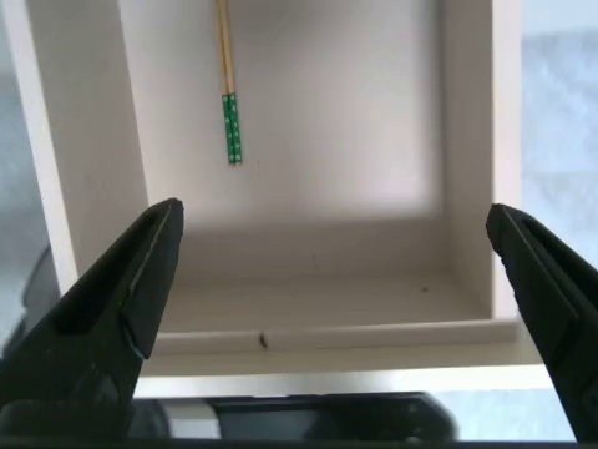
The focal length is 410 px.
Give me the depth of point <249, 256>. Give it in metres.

~0.462 meters.

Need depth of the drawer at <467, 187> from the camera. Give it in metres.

~0.347 meters.

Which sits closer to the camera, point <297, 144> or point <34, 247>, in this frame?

Point <297, 144>.

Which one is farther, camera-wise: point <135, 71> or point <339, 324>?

Point <135, 71>.

